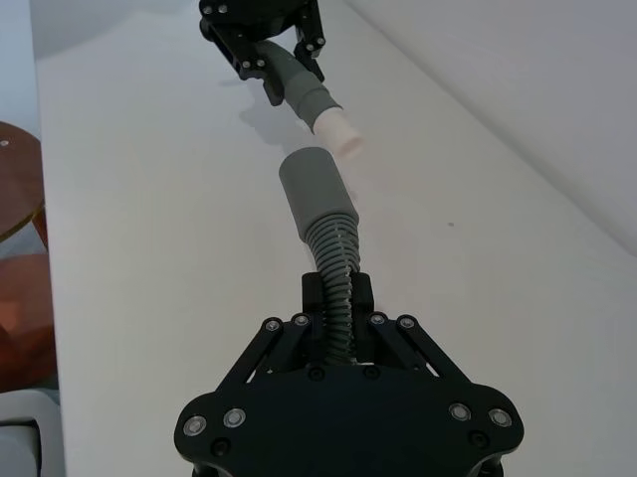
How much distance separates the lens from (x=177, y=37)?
51.9 centimetres

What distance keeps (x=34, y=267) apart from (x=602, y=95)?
1319mm

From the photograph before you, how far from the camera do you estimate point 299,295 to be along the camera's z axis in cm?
29.9

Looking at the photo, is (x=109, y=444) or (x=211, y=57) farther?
(x=211, y=57)

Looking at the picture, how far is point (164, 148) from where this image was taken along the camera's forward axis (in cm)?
38.5

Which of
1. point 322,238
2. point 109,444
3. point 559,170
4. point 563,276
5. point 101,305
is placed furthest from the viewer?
point 559,170

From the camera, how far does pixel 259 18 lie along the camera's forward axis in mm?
264

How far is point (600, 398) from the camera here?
10.69 inches

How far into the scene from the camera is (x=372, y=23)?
611 millimetres

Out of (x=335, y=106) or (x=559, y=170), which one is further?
(x=559, y=170)

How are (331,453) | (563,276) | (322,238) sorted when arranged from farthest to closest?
1. (563,276)
2. (322,238)
3. (331,453)

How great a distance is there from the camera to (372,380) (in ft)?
0.37

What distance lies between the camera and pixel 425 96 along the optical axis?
1.611 feet

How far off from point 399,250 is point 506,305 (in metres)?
0.10

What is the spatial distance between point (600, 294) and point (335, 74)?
38.1 centimetres

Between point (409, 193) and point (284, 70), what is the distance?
0.575 ft

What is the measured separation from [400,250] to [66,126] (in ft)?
1.16

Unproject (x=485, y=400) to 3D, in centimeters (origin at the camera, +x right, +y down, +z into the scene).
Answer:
(4.6, 4.5, 10.7)

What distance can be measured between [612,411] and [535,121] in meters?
0.31

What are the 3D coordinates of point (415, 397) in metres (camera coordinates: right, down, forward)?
(0.026, 0.044, 0.107)

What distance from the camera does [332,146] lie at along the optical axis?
24.2cm

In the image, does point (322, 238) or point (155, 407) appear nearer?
point (322, 238)

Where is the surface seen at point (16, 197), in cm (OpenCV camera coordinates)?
(-58.6, -7.9, 74.6)
